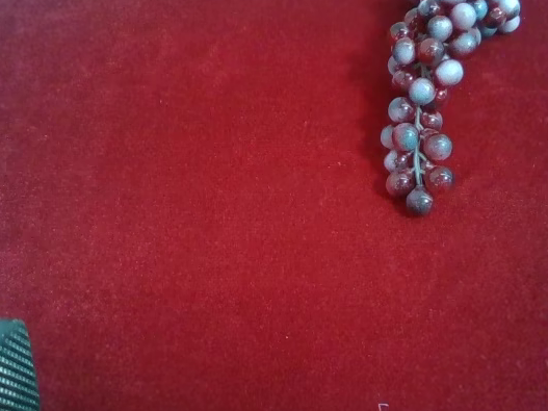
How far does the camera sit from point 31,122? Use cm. About 47.3 cm
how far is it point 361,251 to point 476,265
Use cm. About 7.2 cm
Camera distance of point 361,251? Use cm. About 40.5 cm
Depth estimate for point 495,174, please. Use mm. About 436 mm
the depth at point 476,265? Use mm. About 398 mm
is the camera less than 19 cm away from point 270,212 No
